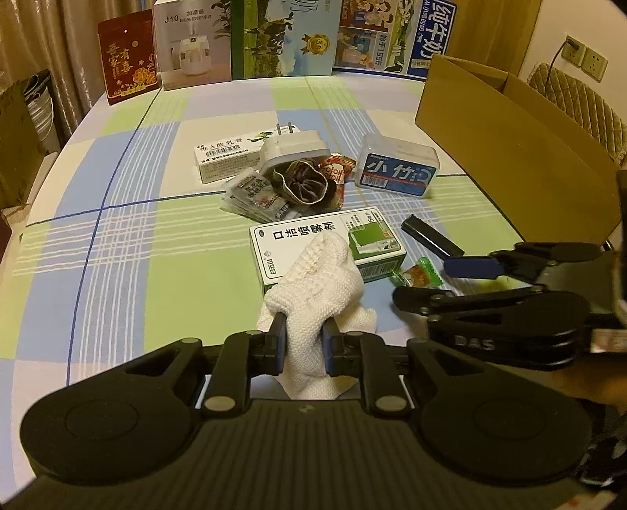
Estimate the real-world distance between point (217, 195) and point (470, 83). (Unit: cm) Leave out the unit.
34.0

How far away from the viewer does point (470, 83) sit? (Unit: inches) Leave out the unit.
11.3

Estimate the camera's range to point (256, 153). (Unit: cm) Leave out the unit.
30.0

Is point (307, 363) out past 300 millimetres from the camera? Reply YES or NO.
NO.

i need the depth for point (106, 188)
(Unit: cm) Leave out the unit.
28.3

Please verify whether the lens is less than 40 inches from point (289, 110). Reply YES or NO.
YES.

